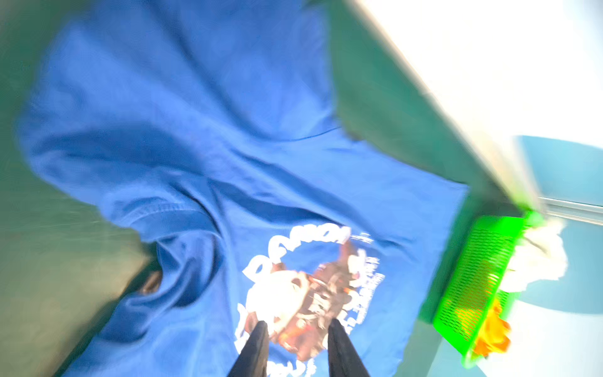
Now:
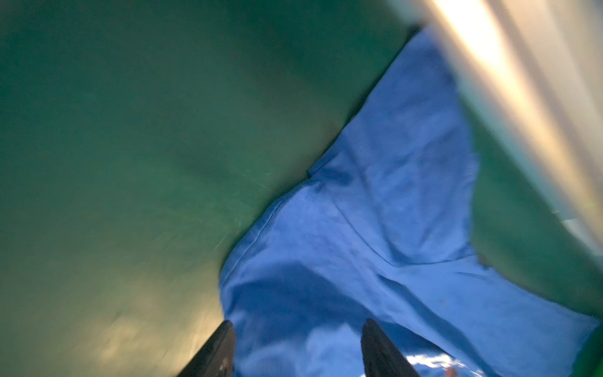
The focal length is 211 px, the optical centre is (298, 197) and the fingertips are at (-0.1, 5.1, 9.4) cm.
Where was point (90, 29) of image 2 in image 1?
out of view
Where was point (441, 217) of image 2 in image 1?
[296, 90]
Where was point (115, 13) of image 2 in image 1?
out of view
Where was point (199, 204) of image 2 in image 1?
out of view
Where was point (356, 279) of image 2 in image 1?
[215, 156]
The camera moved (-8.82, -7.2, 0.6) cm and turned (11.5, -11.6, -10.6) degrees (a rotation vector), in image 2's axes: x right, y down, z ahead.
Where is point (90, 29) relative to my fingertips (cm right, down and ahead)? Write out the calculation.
Match in image 1: out of view, so can't triangulate
Depth ≈ 11.2 cm
Right of the camera ≈ -11.0 cm
Down from the camera ≈ -8.4 cm
From the fingertips = (right, down, depth) − fingertips = (-11.0, -8.4, 11.2) − (-0.1, 5.1, 9.4) = (-10.9, -13.5, 1.8) cm
Is that point where the fingertips would close? no
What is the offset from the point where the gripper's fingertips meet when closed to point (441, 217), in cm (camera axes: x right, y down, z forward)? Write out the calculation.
Match in image 1: (296, 90)
Lens distortion: small
With the camera's turn undone = (296, 90) rotated by (-11.5, 11.6, 10.6) degrees = (353, 142)
Parallax in x = 353 − 441 = -88 px
Pixels from centre = 353 − 298 = 55 px
Depth = (focal length × move right − pixels from centre × move ahead) / parallax = (211 × (-8.82) − 55 × 0.6) / (-88) = (-1861.02 − 33) / (-88) = -1894.02 / (-88) = 21.5 cm
Right of the camera = (x − centre x) × depth / focal length = (441 − 298) × 21.5 / 211 = 14.6 cm
Down from the camera = (y − centre y) × depth / focal length = (217 − 197) × 21.5 / 211 = 2.0 cm
From the fingertips = (right, down, depth) − fingertips = (14.6, 2.0, 21.5) − (-0.1, 5.1, 9.4) = (14.7, -3.1, 12.1) cm
Is that point where the fingertips would close? no
